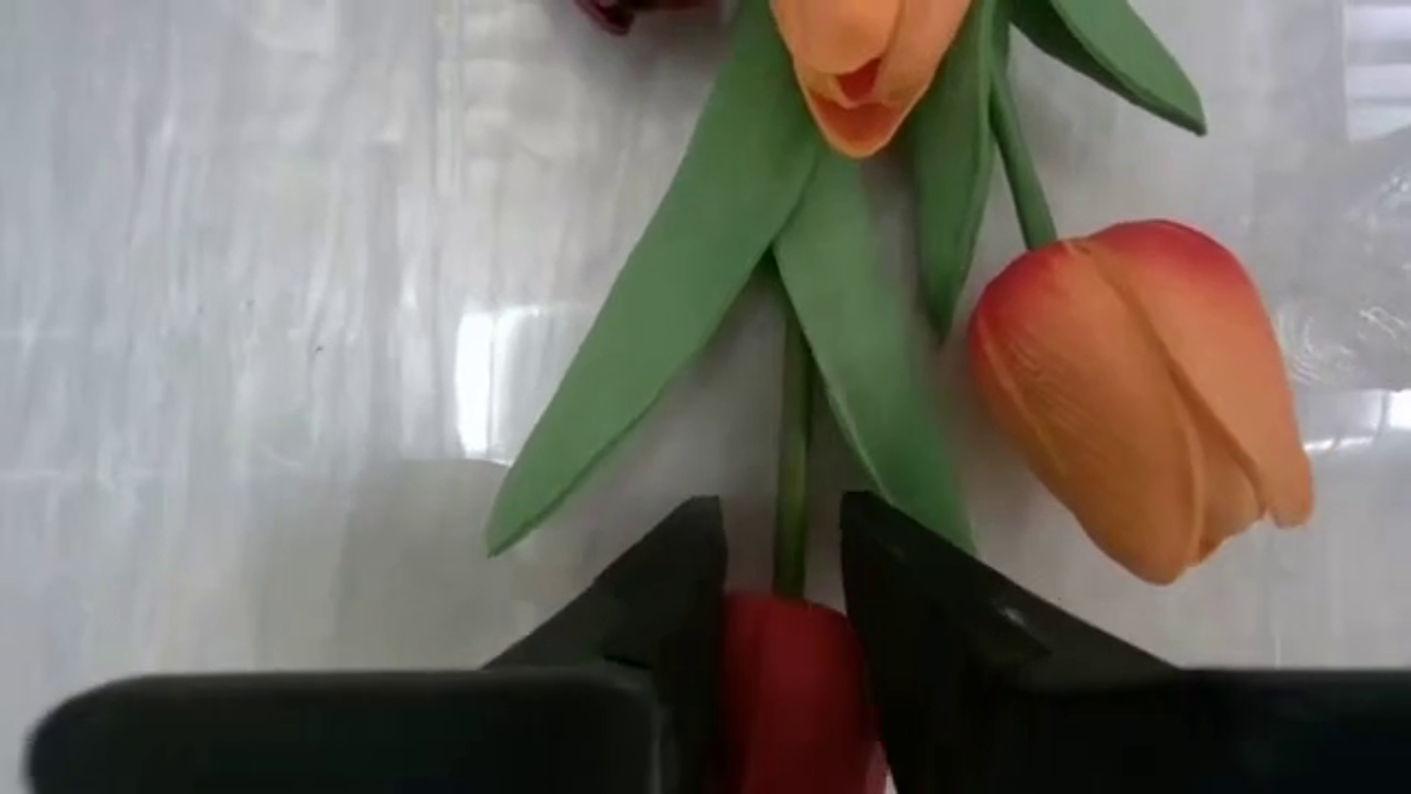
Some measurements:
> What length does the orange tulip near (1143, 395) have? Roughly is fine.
It's about 4 cm long.
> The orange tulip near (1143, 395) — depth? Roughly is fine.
9 cm, roughly.
